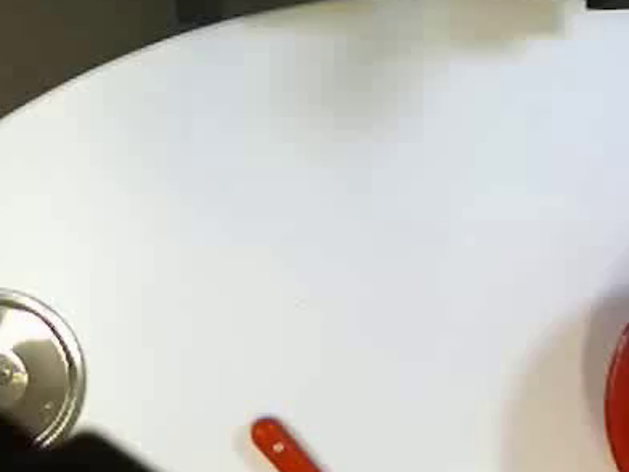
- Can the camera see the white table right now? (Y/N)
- Y
